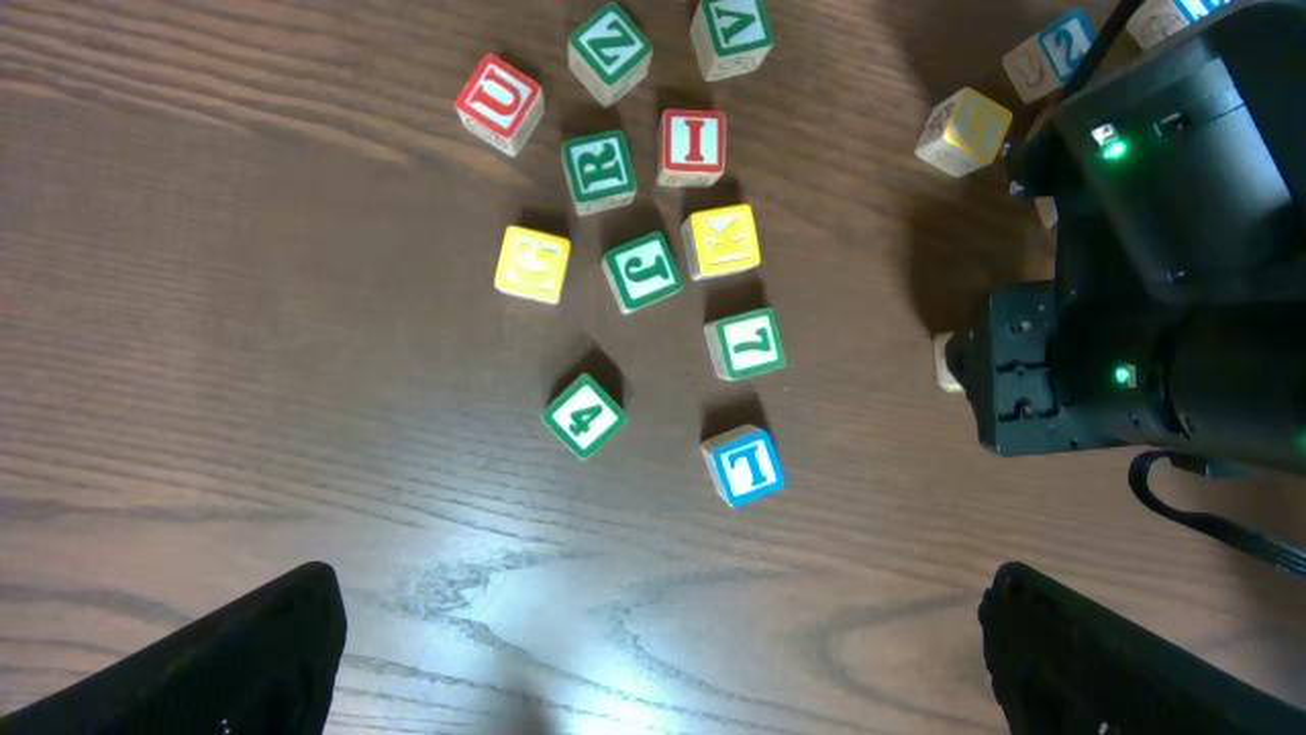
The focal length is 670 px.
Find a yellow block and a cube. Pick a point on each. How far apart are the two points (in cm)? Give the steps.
Yellow block: at (533, 256), depth ≈ 30.9 cm
Cube: at (641, 272), depth ≈ 31.5 cm
Difference across the image ≈ 5.1 cm
Depth difference = 31.5 - 30.9 = 0.6 cm
Straight-line distance = sqrt(difference across the image^2 + depth difference^2) = sqrt(5.1^2 + 0.6^2) = 5.1 cm
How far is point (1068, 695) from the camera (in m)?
0.07
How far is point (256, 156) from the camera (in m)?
0.32
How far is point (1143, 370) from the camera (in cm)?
20.6
